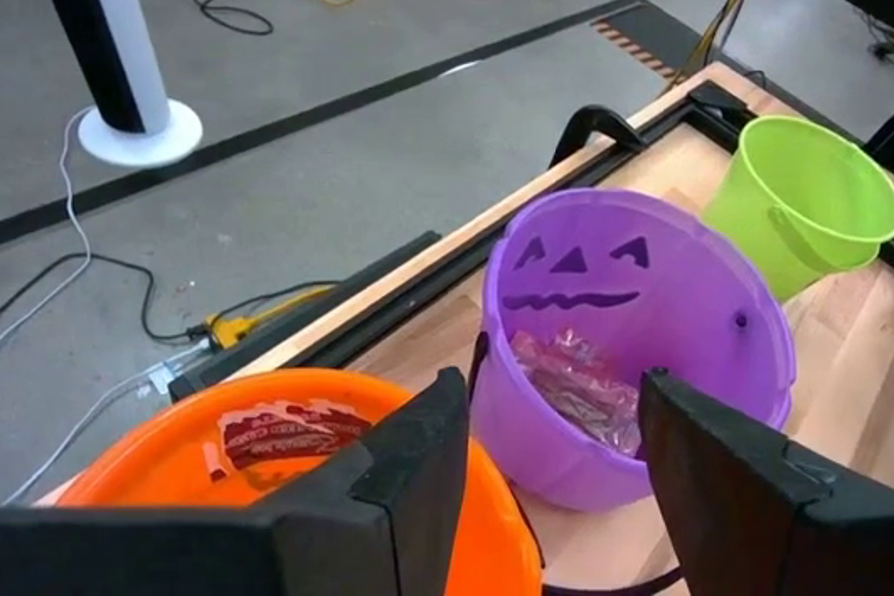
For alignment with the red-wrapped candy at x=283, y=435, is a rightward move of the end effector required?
No
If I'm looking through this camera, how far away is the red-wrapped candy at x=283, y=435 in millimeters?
Roughly 240 mm.
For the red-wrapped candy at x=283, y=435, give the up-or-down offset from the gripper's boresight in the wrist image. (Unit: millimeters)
Looks like 84 mm down.
